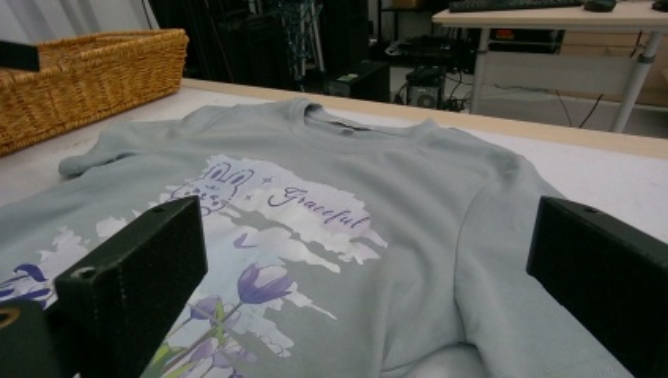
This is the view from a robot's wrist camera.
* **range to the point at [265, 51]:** 2019mm
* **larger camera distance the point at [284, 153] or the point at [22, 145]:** the point at [22, 145]
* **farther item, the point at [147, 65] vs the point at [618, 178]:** the point at [147, 65]
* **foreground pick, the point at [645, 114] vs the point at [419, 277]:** the point at [419, 277]
